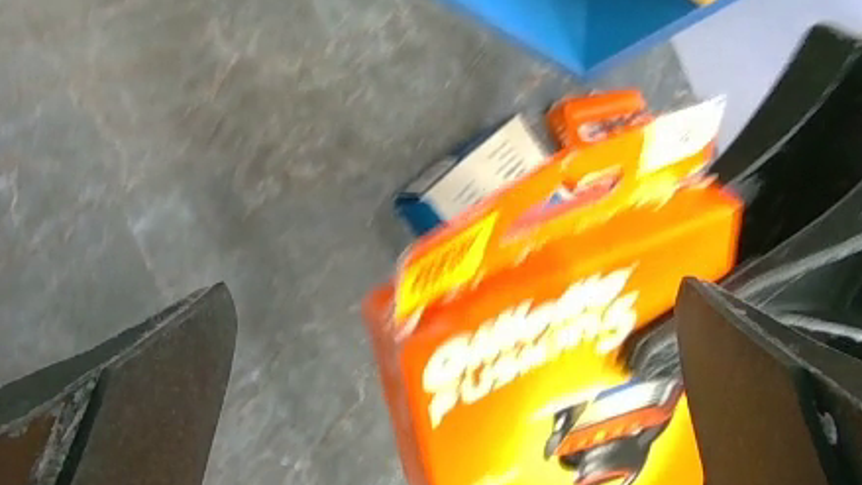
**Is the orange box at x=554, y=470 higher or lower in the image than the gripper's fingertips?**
lower

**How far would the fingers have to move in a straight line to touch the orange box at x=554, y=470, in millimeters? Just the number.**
106

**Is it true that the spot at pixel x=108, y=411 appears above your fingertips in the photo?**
no

